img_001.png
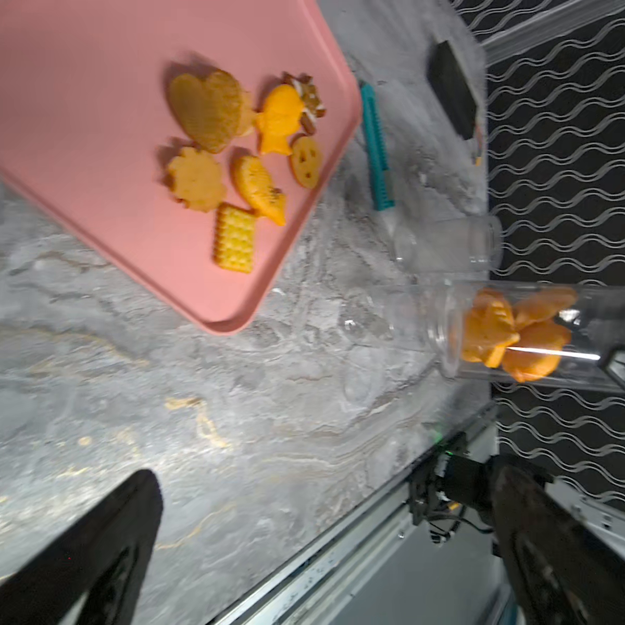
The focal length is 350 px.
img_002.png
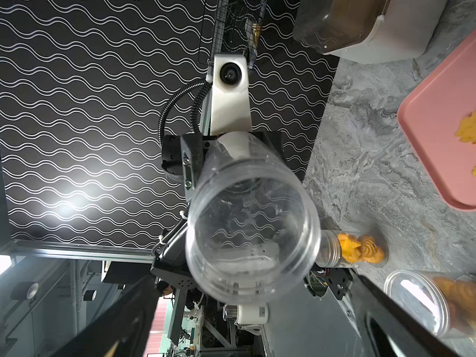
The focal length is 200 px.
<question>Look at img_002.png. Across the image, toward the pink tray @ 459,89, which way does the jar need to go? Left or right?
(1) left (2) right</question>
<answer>2</answer>
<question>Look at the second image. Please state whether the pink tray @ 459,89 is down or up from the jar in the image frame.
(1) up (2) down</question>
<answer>1</answer>
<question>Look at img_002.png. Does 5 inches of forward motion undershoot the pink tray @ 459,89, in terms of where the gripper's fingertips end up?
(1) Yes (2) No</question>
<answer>1</answer>
